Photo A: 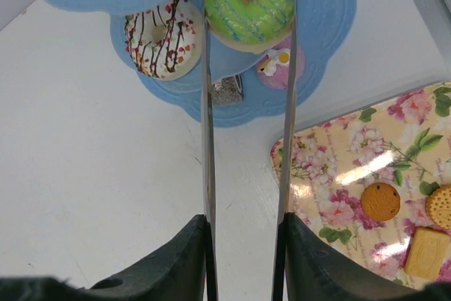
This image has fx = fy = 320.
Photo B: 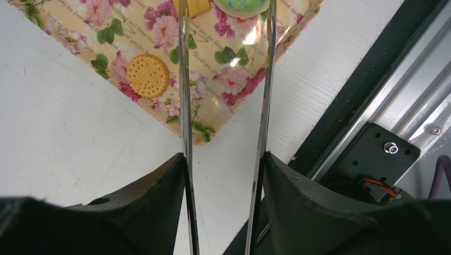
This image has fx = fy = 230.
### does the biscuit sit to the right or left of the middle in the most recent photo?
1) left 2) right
1

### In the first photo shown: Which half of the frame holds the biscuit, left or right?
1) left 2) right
2

